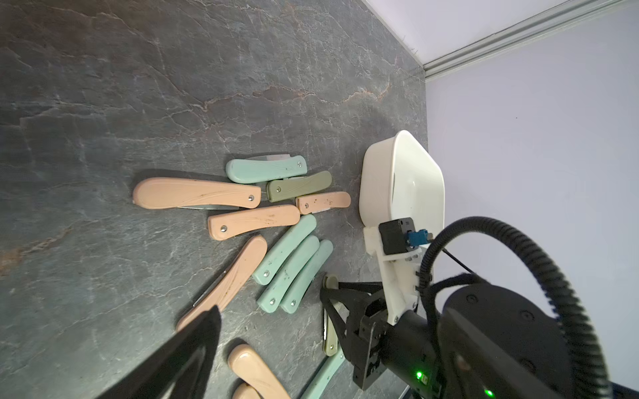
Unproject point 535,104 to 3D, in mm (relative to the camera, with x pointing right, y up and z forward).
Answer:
(506, 205, 529)

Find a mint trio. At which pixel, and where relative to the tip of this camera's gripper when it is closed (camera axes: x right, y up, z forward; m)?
(288,273), offset (-0.037, -0.029, 0.154)

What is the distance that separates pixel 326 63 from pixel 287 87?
0.302 feet

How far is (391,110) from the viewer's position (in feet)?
1.534

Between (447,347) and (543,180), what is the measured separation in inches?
25.00

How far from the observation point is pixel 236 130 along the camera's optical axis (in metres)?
0.223

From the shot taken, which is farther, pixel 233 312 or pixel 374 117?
pixel 374 117

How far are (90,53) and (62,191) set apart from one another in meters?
0.088

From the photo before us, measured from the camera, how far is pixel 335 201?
1.022ft

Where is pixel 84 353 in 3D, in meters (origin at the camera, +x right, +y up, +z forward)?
(-0.152, -0.094, 0.143)

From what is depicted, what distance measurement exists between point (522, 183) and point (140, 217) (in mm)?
721

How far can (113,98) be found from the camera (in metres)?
0.158

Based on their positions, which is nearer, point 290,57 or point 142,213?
point 142,213

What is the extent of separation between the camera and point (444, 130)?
644mm

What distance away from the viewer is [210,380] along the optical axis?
0.196 m

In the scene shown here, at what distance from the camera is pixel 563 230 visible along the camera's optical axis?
1.614ft

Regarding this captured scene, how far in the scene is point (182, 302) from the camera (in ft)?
0.601

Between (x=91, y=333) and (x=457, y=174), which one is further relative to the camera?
(x=457, y=174)
